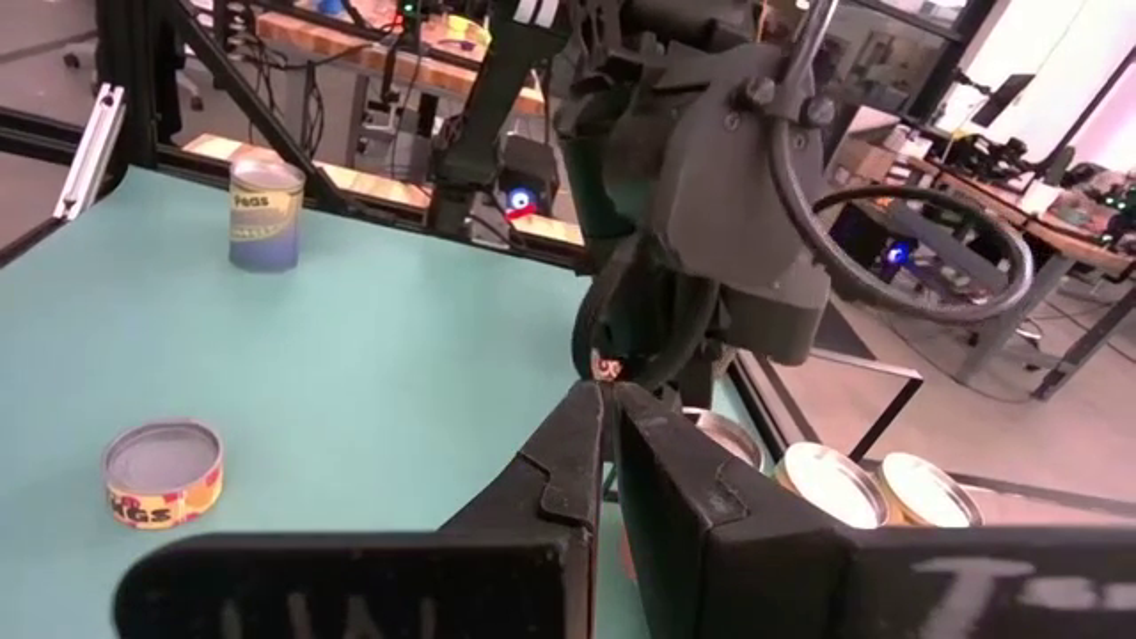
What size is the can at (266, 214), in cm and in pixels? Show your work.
Physical size ≈ 11.3 cm
Opposite edges: (265, 271), (268, 159)
Apparent size = √((268 - 265)² + (271 - 159)²) = 112 px
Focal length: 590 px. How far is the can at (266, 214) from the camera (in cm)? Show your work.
Distance from the camera = focal length × physical size / apparent size = 590 × 11.3 / 112 = 59.5 cm
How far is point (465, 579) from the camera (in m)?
0.04
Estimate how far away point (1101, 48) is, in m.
3.40
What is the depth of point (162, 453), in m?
0.38
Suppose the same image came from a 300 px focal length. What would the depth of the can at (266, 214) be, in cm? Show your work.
Distance from the camera = focal length × physical size / apparent size = 300 × 11.3 / 112 = 30.3 cm
